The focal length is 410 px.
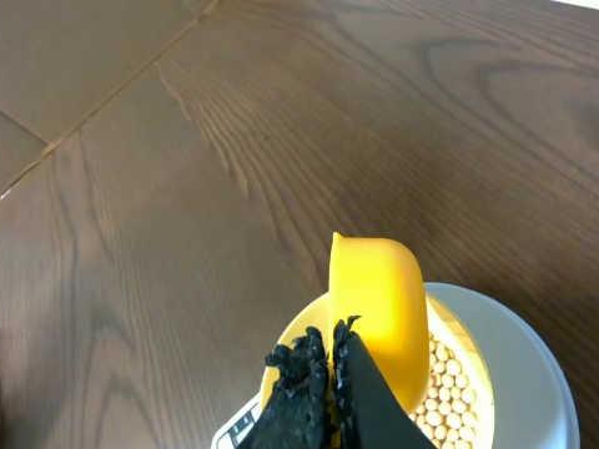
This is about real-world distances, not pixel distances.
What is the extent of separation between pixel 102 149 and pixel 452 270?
0.626 metres

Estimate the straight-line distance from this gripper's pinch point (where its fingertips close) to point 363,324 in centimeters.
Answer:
2.5

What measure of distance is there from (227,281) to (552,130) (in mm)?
311

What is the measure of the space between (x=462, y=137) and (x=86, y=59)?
70.7 cm

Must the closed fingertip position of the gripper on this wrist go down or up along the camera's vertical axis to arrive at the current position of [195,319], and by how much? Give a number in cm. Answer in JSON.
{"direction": "down", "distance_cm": 5.7}

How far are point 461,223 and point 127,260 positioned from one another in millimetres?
384

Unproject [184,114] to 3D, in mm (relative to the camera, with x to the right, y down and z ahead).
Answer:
(-174, -168, 621)

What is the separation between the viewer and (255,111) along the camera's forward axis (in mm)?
530

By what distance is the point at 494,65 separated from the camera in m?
0.370

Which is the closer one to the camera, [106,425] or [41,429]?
[106,425]

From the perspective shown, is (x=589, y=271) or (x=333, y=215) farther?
(x=333, y=215)

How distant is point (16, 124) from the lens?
76.5 cm

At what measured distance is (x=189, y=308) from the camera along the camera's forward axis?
0.404m

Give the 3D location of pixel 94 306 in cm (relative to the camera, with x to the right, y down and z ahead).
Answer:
(-23.9, 9.6, 48.3)

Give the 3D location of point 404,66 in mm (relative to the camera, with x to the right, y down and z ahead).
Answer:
(114, -170, 431)

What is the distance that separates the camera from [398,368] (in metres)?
0.113

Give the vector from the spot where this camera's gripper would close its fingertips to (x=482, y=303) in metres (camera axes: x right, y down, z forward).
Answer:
(0.103, 0.012, 0.137)

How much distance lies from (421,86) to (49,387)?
1.663 ft

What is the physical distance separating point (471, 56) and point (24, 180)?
821mm

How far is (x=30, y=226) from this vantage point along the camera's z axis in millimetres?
684

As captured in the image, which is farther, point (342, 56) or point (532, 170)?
point (342, 56)

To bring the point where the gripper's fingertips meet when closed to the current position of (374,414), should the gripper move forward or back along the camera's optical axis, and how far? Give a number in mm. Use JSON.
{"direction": "back", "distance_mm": 33}

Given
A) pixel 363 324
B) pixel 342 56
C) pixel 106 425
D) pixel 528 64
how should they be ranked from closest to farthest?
1. pixel 363 324
2. pixel 528 64
3. pixel 106 425
4. pixel 342 56

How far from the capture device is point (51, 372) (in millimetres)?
459

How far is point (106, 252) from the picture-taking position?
53.0cm

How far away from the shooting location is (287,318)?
1.119 feet

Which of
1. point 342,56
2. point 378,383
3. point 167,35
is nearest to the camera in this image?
point 378,383
